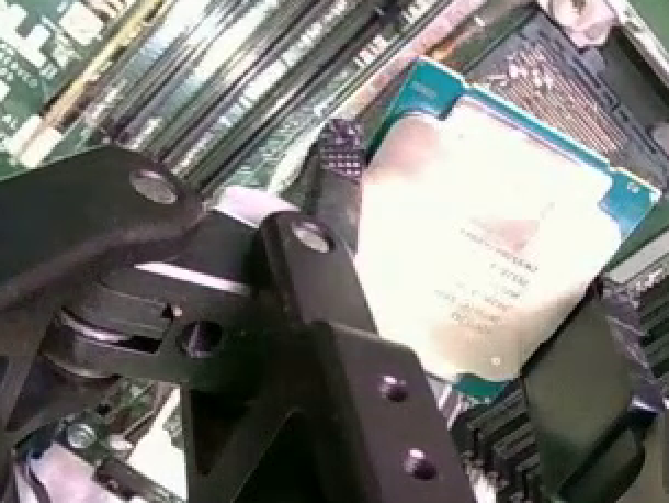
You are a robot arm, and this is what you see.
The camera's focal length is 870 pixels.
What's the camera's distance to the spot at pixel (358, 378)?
83 millimetres
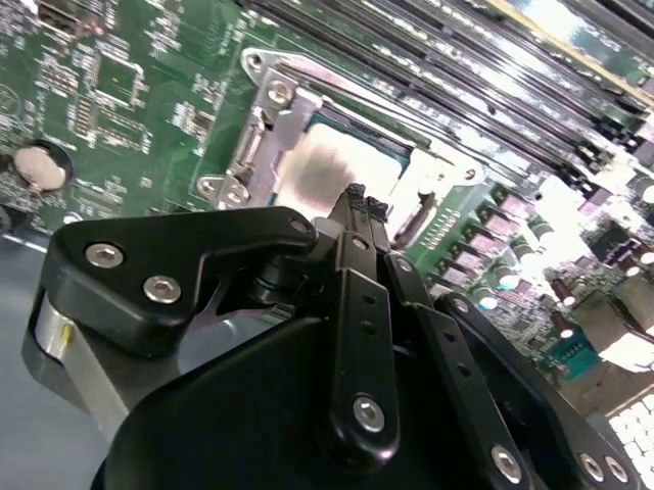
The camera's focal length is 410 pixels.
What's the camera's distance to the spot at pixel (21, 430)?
266 millimetres
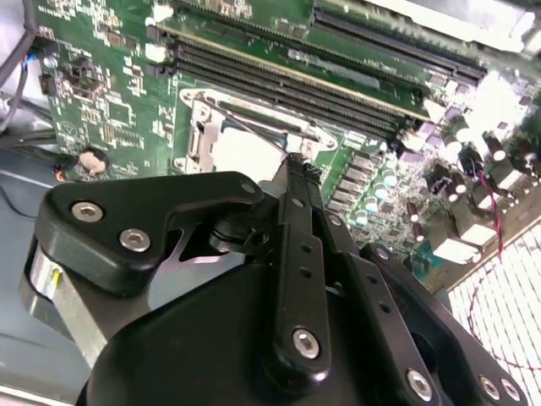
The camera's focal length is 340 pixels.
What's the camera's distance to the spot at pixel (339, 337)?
77 millimetres
